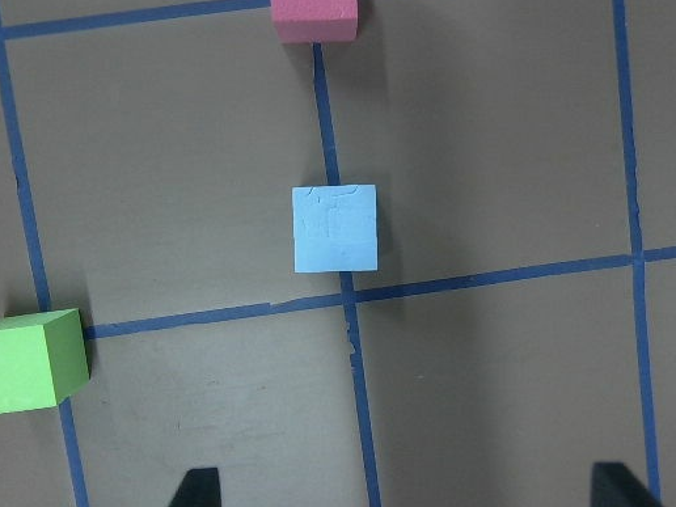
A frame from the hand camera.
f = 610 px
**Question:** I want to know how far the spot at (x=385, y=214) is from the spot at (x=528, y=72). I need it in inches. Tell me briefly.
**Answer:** My estimate is 6.3 in.

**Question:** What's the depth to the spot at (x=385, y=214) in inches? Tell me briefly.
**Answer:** Its depth is about 19.2 in.

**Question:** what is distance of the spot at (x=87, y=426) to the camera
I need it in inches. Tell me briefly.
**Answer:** 19.7 in from the camera.

